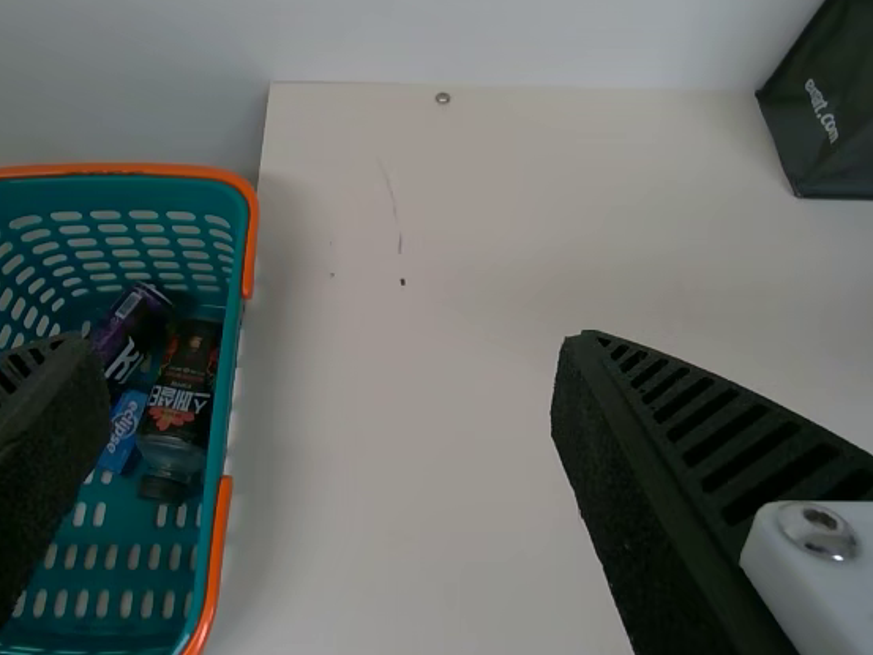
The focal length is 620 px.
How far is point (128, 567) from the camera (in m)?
0.529
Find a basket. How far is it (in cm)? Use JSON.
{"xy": [7, 258], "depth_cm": 53.7}
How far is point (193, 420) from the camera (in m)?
0.521
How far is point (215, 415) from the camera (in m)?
0.387
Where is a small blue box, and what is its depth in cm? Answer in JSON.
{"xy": [130, 406], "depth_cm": 56.9}
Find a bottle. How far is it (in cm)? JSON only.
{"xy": [172, 437], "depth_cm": 51.2}
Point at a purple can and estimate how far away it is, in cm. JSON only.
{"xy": [138, 321], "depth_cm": 57.2}
